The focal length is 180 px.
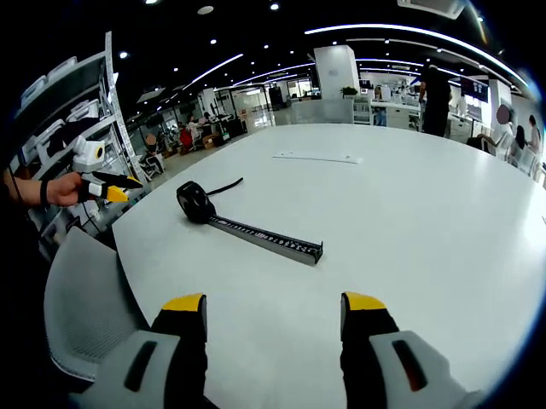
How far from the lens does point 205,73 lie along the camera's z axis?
4025mm

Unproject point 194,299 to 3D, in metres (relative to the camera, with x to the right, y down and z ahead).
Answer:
(-0.046, 0.051, 0.087)

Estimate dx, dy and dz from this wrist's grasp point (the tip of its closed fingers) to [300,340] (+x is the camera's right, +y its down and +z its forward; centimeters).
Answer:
(2.2, 7.8, 3.1)

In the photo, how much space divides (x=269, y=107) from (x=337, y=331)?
607.9 centimetres

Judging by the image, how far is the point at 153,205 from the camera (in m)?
0.53

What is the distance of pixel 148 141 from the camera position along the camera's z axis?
3.50 m

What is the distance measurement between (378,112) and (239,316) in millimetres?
3553

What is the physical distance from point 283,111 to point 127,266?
5910 millimetres

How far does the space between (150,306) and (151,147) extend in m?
4.77

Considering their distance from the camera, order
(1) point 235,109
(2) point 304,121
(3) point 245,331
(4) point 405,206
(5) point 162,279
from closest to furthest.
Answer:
(3) point 245,331 → (5) point 162,279 → (4) point 405,206 → (2) point 304,121 → (1) point 235,109

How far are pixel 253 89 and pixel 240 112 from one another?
1083 millimetres

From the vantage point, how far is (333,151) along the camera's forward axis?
1.881 ft

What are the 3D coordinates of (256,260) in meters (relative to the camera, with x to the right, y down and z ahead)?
(-0.030, 0.075, 0.265)

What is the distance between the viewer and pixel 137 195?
3.132 ft

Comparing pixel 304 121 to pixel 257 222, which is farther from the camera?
pixel 304 121

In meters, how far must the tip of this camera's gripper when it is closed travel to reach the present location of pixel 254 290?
0.11

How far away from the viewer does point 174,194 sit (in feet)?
1.83

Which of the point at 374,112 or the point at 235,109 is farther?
the point at 235,109

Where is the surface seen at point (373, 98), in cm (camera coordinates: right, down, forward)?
(250.1, -290.0, 348.3)

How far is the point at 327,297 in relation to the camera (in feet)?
0.63

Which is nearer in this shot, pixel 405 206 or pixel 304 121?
pixel 405 206

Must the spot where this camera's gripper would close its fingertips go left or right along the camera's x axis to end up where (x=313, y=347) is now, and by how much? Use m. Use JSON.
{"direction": "right", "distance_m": 0.035}

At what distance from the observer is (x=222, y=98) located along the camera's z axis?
5.07 metres

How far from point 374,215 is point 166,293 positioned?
15.00 inches

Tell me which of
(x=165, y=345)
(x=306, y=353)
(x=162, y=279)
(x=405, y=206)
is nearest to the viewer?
(x=165, y=345)

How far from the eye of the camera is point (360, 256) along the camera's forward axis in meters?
0.23

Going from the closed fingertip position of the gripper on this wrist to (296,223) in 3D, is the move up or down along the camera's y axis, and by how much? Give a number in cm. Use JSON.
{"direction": "up", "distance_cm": 3.9}
